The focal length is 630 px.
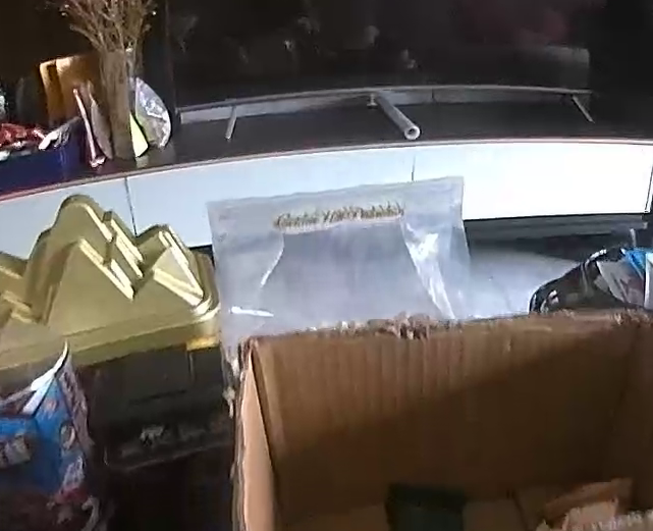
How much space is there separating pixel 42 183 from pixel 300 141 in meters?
0.598

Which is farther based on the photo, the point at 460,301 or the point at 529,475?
the point at 460,301

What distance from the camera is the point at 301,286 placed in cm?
50.8

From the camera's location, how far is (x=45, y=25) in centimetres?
146.9

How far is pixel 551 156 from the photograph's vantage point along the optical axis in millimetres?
1438

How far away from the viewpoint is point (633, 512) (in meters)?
0.339

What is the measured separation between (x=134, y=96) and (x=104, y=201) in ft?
0.928

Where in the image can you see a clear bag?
[340, 256]

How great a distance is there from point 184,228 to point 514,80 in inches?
38.43

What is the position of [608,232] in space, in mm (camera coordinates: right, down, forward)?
(767, -112, 1605)

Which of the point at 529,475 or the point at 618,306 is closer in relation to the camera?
the point at 529,475

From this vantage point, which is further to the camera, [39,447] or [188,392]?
[188,392]

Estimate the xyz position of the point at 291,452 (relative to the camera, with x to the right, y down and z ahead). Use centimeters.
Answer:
(-2.2, 11.0, 36.0)

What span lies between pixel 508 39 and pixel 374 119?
45.5 cm

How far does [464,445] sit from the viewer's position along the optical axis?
36.8 cm

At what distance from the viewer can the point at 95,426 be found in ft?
1.267

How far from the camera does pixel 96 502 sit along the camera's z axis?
0.385 meters

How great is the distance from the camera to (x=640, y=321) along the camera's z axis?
33.2 centimetres
